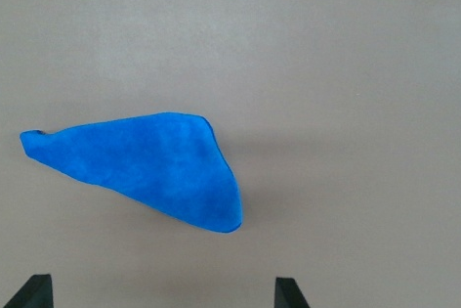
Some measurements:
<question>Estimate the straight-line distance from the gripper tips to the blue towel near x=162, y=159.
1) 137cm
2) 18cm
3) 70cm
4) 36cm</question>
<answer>4)</answer>
